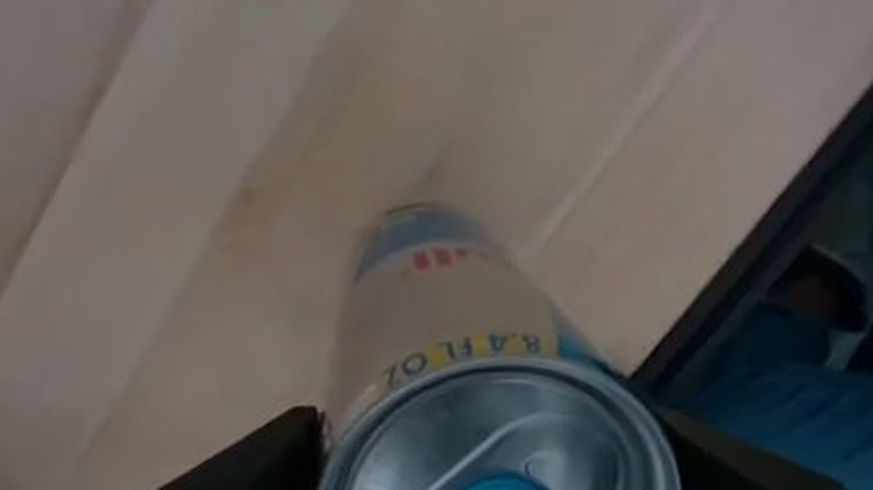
* **the slim silver-and-blue beverage can near (475, 471) side-to-side offset:** 0.4 cm to the left
* **the slim silver-and-blue beverage can near (475, 471) depth:** 8.7 cm
